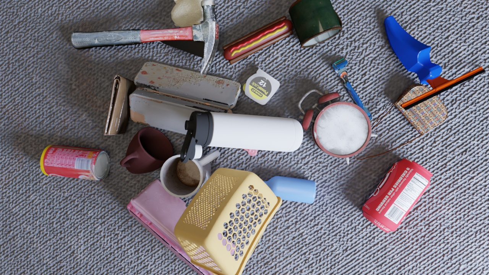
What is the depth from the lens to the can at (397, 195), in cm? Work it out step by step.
Edges: (419, 164), (374, 224)
True size across the line of sight ≈ 14.9 cm
Size in pixels = sqrt((419 - 374)^2 + (224 - 164)^2) = 75 px
Focal length ≈ 350 px
Depth = focal length * true size / size in pixels = 350 * 14.9 / 75 = 69.5 cm
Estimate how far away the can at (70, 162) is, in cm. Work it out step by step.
Edges: (40, 158), (109, 166)
True size across the line of sight ≈ 15.0 cm
Size in pixels = sqrt((109 - 40)^2 + (166 - 158)^2) = 69 px
Depth = focal length * true size / size in pixels = 350 * 15.0 / 69 = 76.1 cm
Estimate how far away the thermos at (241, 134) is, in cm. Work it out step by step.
Edges: (185, 136), (302, 136)
True size across the line of sight ≈ 22.6 cm
Size in pixels = 302 - 185 = 117 px
Depth = focal length * true size / size in pixels = 350 * 22.6 / 117 = 67.6 cm
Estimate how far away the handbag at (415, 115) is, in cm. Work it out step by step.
Edges: (357, 158), (442, 102)
True size across the line of sight ≈ 20.9 cm
Size in pixels = sqrt((442 - 357)^2 + (158 - 102)^2) = 102 px
Depth = focal length * true size / size in pixels = 350 * 20.9 / 102 = 71.7 cm
